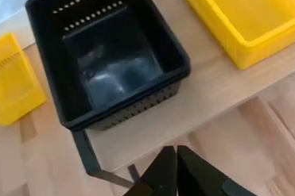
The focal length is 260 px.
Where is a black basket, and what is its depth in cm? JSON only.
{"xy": [105, 48], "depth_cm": 28.7}
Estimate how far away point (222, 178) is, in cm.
7.4
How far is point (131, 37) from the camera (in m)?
0.285
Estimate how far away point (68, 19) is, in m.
0.291
